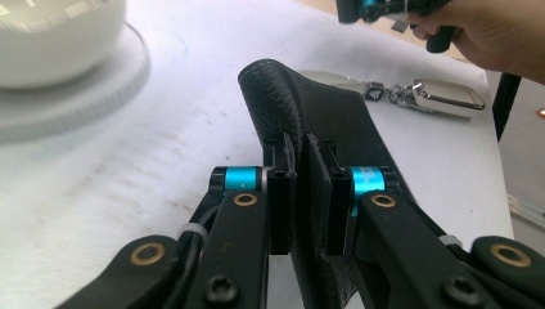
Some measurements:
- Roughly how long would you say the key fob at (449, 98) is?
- 6.7 cm
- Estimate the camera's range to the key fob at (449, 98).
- 25.4 cm
